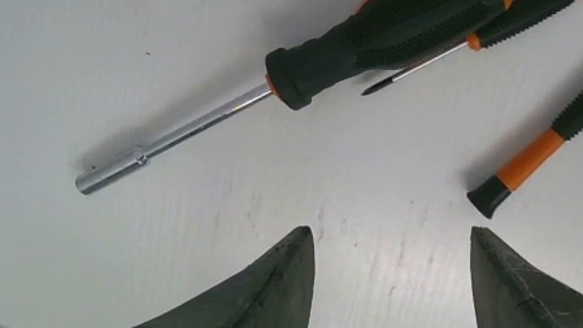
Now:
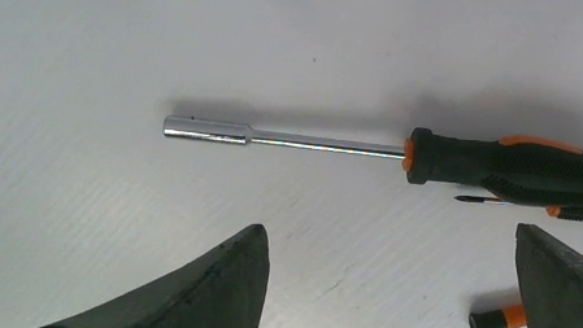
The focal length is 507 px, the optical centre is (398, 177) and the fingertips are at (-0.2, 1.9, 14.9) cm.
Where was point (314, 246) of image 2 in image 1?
[276, 211]
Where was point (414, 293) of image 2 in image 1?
[400, 203]
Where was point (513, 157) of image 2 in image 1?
[367, 21]
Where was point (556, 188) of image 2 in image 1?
[431, 24]
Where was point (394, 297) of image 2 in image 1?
[382, 217]
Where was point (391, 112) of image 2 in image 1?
[245, 52]
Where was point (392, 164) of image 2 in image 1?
[272, 101]
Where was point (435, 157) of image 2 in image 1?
[291, 73]
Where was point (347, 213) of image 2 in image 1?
[279, 167]
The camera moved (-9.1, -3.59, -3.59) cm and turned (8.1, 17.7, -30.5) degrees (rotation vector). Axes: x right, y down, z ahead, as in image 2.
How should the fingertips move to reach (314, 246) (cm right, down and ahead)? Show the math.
Same point in image 1: (276, 211)
Lens distortion: small
Without the rotation = (276, 211) rotated by (-8.1, -17.7, 30.5) degrees = (75, 168)
Shift in x = 75 − 314 = -239 px
Pixels from centre = 75 − 398 = -323 px
Depth = (focal length × move right − pixels from centre × move ahead) / shift = (507 × (-9.1) − (-323) × (-3.59)) / (-239) = (-4613.7 − 1159.57) / (-239) = -5773.27 / (-239) = 24.2 cm
Right of the camera = (x − centre x) × depth / focal length = (314 − 398) × 24.2 / 507 = -4.0 cm
Down from the camera = (y − centre y) × depth / focal length = (246 − 177) × 24.2 / 507 = 3.3 cm
From the fingertips = (right, down, depth) − fingertips = (-4.0, 3.3, 24.2) − (-0.2, 1.9, 14.9) = (-3.8, 1.4, 9.3) cm
Would the fingertips close on that exact spot? no
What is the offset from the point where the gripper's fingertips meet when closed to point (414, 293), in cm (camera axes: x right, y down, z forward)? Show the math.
Same point in image 1: (400, 203)
Lens distortion: small
Without the rotation = (400, 203) rotated by (-8.1, -17.7, 30.5) degrees = (210, 230)
Shift in x = 210 − 414 = -204 px
Pixels from centre = 210 − 398 = -188 px
Depth = (focal length × move right − pixels from centre × move ahead) / shift = (507 × (-9.1) − (-188) × (-3.59)) / (-204) = (-4613.7 − 674.92) / (-204) = -5288.62 / (-204) = 25.9 cm
Right of the camera = (x − centre x) × depth / focal length = (414 − 398) × 25.9 / 507 = 0.8 cm
Down from the camera = (y − centre y) × depth / focal length = (293 − 177) × 25.9 / 507 = 5.9 cm
From the fingertips = (right, down, depth) − fingertips = (0.8, 5.9, 25.9) − (-0.2, 1.9, 14.9) = (1.0, 4.0, 11.0) cm
Would the fingertips close on that exact spot? no
